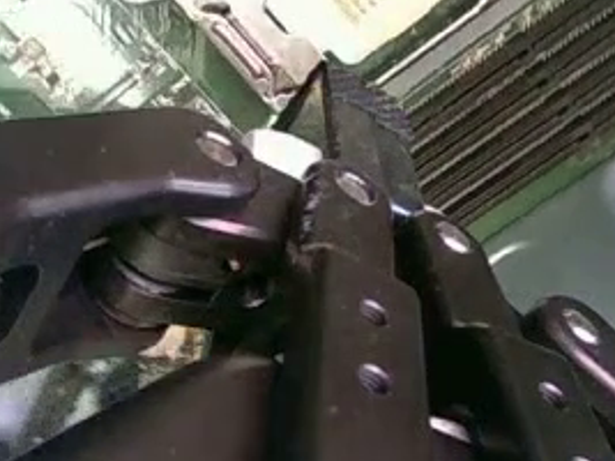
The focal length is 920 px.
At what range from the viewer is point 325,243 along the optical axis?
10.8cm

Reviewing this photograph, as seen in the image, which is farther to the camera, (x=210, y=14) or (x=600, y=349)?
(x=210, y=14)

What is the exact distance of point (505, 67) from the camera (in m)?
0.239

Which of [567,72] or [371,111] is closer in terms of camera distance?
[371,111]

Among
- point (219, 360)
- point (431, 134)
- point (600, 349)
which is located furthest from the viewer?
point (431, 134)

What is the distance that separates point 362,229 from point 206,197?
0.074 feet

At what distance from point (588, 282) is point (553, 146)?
0.041 metres

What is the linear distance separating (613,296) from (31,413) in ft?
0.640

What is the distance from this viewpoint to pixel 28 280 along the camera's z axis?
9.7 cm

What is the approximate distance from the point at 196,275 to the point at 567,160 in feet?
0.551

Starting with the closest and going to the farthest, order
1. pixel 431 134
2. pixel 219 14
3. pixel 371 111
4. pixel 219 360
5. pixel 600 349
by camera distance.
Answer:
pixel 219 360 < pixel 600 349 < pixel 371 111 < pixel 219 14 < pixel 431 134

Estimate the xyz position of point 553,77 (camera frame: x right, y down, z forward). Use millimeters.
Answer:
(65, -41, 241)

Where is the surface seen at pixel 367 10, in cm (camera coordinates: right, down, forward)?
(1.5, -5.5, 22.4)

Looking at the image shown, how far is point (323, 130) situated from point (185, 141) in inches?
1.71

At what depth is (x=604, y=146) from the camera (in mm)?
254

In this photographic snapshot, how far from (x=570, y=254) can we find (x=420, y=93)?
58 millimetres

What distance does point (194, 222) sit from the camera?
0.357ft

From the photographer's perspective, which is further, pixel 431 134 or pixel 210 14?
pixel 431 134

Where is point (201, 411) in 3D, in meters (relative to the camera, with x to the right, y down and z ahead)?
(-0.009, 0.016, 0.082)

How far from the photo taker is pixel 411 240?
0.129 meters

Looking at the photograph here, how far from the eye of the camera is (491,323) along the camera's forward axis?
0.376ft

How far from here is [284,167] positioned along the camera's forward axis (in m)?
0.135

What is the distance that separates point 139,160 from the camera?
0.104 meters
